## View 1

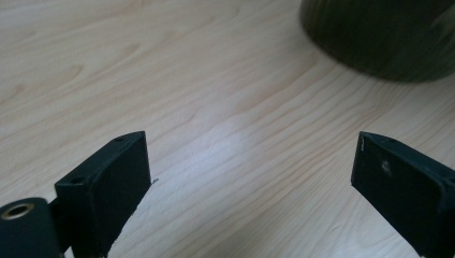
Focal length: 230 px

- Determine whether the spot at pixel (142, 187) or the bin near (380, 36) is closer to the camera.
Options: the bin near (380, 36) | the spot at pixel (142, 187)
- the spot at pixel (142, 187)
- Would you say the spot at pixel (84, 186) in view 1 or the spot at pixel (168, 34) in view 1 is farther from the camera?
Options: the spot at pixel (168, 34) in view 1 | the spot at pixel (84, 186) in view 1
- the spot at pixel (168, 34) in view 1
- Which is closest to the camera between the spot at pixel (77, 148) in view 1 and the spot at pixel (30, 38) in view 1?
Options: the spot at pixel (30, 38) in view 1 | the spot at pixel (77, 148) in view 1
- the spot at pixel (77, 148) in view 1
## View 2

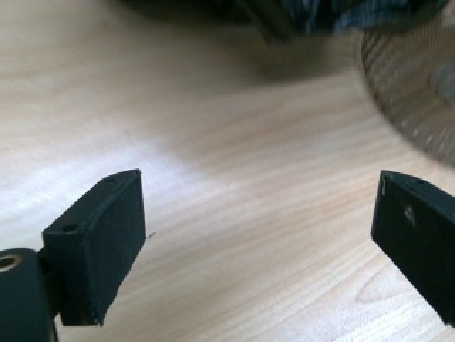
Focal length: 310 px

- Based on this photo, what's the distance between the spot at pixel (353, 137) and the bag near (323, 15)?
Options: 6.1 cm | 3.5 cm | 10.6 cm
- 10.6 cm
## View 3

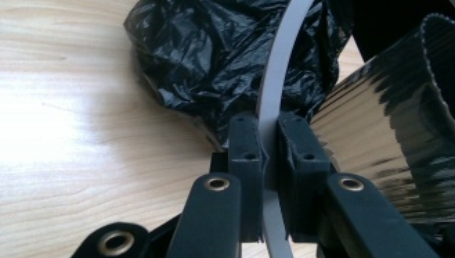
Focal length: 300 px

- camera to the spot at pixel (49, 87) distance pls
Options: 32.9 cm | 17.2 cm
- 32.9 cm
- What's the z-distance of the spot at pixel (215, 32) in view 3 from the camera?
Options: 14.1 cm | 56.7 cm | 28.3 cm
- 28.3 cm
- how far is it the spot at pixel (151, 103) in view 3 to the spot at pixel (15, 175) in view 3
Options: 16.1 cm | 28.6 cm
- 16.1 cm
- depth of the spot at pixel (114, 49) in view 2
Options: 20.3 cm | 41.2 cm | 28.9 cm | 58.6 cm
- 20.3 cm
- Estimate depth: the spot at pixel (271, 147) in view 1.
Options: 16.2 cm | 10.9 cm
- 16.2 cm
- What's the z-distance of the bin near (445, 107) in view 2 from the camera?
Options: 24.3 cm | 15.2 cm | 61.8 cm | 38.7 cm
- 24.3 cm
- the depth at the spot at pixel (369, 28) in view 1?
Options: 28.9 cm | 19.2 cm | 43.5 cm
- 19.2 cm
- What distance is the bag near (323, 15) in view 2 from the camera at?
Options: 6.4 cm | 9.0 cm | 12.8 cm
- 12.8 cm
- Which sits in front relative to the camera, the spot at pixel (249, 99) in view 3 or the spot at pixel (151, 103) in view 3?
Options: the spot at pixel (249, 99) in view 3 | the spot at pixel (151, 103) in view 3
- the spot at pixel (249, 99) in view 3
